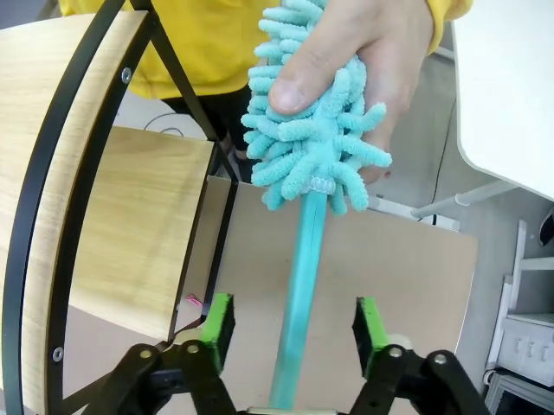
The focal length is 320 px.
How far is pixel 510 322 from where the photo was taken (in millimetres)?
1056

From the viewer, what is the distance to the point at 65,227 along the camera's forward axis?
111 millimetres

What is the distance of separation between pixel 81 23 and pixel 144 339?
44.3 centimetres

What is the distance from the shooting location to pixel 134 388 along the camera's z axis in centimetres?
8.5

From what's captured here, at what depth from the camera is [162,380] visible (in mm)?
97

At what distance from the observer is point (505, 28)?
1.401 ft

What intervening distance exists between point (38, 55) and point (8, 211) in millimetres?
96

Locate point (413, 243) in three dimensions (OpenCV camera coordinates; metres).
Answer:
(0.198, 0.037, 0.410)

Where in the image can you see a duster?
(312,156)

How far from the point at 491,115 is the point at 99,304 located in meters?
0.60

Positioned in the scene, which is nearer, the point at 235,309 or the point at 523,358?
the point at 235,309

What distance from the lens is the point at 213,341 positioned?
11.3cm

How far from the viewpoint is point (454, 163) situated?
1117 mm

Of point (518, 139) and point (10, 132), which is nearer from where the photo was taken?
point (10, 132)

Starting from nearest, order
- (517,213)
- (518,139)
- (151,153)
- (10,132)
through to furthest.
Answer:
1. (10,132)
2. (151,153)
3. (518,139)
4. (517,213)

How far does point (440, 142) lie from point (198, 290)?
112.6cm

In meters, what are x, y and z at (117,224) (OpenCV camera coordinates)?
(-0.159, 0.008, 0.301)

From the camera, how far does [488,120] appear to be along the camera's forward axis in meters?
0.40
